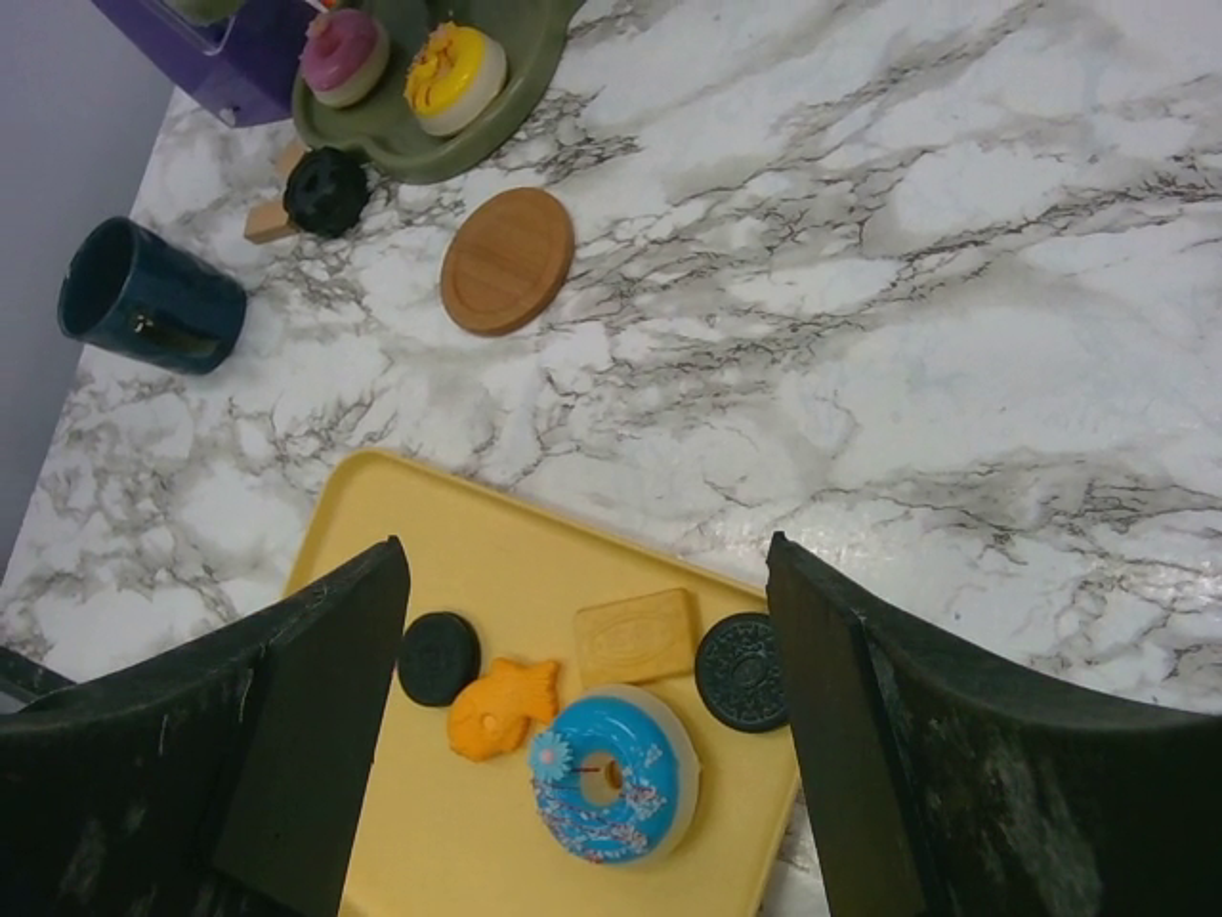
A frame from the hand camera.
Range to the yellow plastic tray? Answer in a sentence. Relative to the camera, the yellow plastic tray sits at a depth of 35 cm.
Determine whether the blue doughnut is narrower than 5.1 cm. No.
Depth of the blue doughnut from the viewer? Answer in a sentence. The camera is separated from the blue doughnut by 28 cm.
